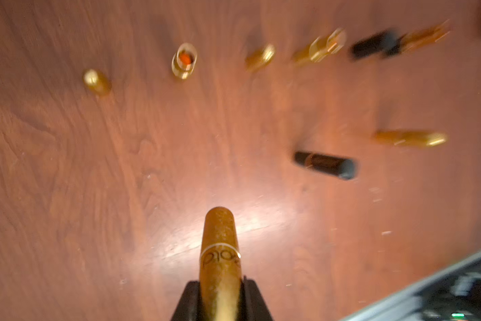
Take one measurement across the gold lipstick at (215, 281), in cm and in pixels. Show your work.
Physical size: about 1.6 cm
Edge pixels: (199, 281), (241, 281)
Size in the image = 241 - 199 = 42 px
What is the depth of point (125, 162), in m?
0.236
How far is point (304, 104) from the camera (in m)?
0.286
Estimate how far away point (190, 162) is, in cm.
25.5
